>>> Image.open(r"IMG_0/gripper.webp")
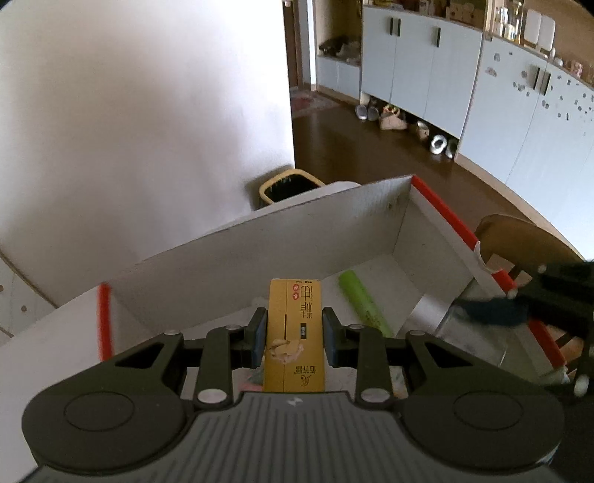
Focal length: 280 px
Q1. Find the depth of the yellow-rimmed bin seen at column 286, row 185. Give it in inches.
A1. approximately 47.2 inches

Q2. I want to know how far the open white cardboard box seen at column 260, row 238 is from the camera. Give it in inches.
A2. approximately 8.4 inches

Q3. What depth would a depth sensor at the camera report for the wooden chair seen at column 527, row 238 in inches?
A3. approximately 11.6 inches

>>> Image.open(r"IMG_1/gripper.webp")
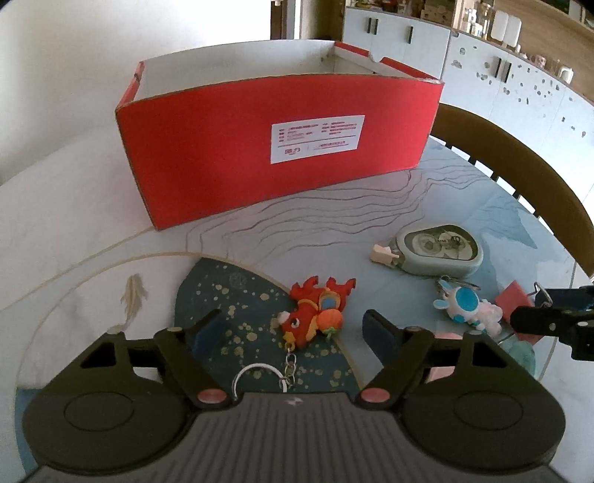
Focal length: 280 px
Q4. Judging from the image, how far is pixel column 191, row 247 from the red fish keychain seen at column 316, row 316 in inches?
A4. approximately 4.3 inches

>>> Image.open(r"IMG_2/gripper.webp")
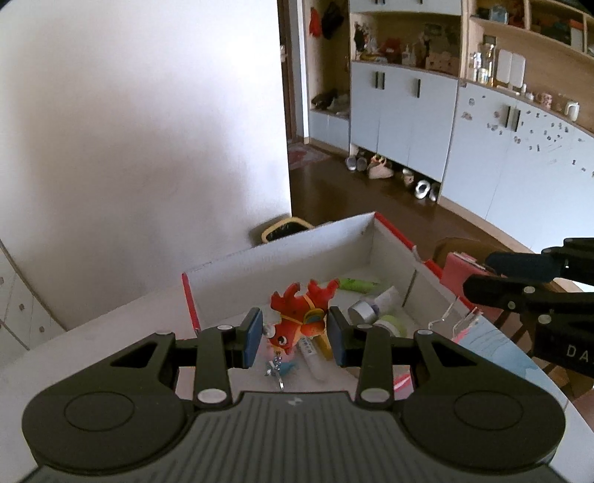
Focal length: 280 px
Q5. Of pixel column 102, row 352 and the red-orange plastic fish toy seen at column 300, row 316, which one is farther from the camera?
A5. pixel column 102, row 352

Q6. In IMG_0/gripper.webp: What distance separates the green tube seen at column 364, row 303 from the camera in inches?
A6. approximately 10.1 inches

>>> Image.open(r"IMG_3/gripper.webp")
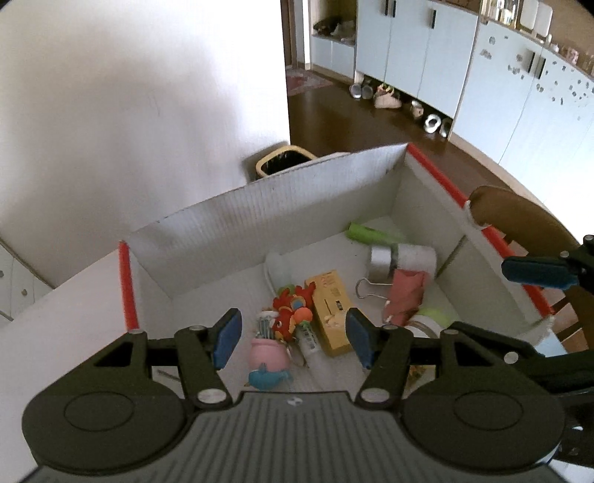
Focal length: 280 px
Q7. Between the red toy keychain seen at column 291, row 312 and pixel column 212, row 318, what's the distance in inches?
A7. approximately 3.5 inches

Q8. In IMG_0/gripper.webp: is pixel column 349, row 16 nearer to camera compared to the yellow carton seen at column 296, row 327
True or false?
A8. false

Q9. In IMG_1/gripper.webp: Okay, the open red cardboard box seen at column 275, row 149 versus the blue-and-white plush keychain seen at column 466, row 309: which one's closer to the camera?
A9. the blue-and-white plush keychain

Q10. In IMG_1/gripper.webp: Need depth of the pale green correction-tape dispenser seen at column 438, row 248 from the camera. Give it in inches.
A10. approximately 7.6 inches

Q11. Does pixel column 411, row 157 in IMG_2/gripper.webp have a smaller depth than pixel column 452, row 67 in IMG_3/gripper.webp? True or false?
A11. false

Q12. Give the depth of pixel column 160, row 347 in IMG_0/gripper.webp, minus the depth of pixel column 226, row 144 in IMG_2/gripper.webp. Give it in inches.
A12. -36.9 inches

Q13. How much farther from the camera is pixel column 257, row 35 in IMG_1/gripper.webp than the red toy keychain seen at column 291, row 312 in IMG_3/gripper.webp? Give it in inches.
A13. 27.2 inches

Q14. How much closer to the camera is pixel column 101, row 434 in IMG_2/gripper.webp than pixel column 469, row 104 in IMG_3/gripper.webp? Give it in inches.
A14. 51.9 inches

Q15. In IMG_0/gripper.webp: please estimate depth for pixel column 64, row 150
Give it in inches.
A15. approximately 23.7 inches

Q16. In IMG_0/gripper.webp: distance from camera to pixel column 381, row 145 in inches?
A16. approximately 72.3 inches

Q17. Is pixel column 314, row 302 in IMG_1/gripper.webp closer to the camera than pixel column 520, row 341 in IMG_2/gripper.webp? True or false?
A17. true

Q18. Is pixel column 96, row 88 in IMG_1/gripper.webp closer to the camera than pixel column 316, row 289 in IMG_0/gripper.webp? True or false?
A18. false

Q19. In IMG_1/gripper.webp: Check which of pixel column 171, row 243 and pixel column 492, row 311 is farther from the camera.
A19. pixel column 171, row 243

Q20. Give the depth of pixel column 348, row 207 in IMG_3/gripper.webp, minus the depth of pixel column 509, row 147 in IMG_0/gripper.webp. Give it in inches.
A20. -37.1 inches

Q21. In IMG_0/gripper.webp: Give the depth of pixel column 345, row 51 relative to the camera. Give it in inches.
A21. approximately 78.8 inches

